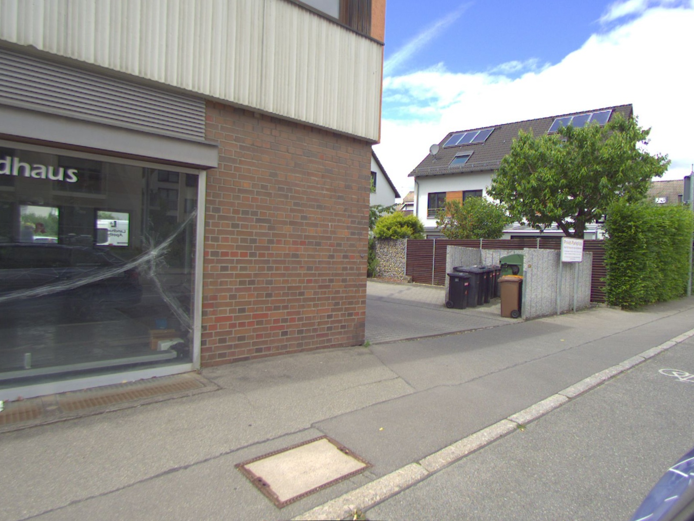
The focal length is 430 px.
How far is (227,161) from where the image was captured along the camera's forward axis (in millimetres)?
5050

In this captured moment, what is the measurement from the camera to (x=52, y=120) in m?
3.65

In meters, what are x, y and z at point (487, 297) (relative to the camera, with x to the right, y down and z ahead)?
(4.08, 1.03, 12.68)

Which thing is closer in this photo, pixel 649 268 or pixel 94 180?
pixel 649 268

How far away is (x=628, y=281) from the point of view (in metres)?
12.3

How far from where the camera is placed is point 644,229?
39.0 feet

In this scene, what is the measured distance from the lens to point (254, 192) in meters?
5.30

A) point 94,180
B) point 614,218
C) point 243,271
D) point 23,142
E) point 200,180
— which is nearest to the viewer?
point 23,142

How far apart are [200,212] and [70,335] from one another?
115 inches

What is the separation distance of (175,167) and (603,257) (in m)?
12.8

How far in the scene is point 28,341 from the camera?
560 centimetres

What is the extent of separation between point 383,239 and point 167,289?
51.7 ft

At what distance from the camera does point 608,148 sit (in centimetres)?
1261

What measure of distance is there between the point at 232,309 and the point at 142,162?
1.87 metres

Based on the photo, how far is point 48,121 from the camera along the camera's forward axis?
3.62m

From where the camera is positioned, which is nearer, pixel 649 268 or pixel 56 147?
pixel 56 147

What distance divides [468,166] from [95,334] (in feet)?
84.7

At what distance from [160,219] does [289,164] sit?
1792mm

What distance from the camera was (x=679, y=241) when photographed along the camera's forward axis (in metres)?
14.5

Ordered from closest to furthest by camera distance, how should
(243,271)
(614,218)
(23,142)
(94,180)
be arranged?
(23,142), (243,271), (614,218), (94,180)

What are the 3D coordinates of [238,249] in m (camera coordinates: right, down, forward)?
(-1.32, -0.13, 5.20)

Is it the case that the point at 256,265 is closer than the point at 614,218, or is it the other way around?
the point at 256,265

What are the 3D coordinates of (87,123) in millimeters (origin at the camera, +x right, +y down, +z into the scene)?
(-2335, -1185, 3799)
